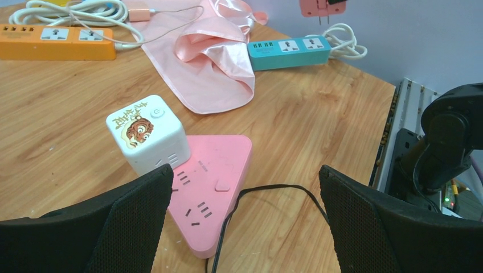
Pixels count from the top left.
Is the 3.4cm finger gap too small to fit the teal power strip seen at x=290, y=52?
yes
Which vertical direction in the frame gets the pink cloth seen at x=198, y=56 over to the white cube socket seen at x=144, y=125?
down
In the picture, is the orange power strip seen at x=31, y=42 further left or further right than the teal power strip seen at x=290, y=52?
left
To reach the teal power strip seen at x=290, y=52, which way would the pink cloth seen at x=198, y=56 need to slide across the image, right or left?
right
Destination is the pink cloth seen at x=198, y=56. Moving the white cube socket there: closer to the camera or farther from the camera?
farther
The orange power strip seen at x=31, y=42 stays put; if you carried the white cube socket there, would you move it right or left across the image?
left
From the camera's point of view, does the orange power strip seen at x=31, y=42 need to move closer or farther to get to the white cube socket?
closer
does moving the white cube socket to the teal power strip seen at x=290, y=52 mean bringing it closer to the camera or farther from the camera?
farther
